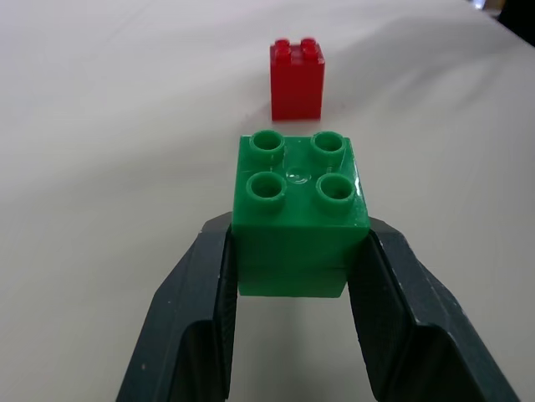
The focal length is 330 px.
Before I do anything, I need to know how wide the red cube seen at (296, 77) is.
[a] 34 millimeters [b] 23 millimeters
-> a
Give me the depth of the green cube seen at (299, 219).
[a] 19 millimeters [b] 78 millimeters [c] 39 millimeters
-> b
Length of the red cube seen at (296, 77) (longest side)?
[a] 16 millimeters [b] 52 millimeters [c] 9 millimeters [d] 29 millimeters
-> b
